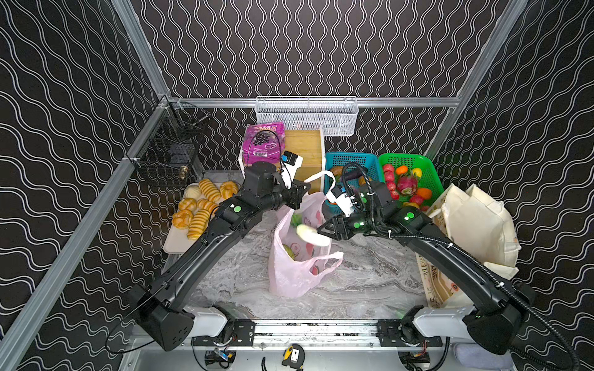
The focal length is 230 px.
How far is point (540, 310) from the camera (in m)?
0.625
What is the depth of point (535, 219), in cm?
63.8
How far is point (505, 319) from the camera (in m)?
0.384
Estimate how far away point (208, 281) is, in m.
0.869
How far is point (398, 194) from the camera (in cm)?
107.1
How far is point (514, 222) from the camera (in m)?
0.694
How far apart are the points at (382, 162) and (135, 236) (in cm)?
108.8
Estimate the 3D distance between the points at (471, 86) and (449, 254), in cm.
77.2
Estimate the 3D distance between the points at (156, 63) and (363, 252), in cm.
106.7
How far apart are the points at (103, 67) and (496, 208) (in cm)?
126.0
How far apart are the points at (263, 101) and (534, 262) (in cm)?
101.8
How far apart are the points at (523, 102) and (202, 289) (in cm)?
120.6
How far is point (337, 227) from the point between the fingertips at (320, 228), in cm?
8.8
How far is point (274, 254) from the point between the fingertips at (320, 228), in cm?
16.1
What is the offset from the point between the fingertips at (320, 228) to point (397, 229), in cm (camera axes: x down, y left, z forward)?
-2.7, -14.8, -19.3
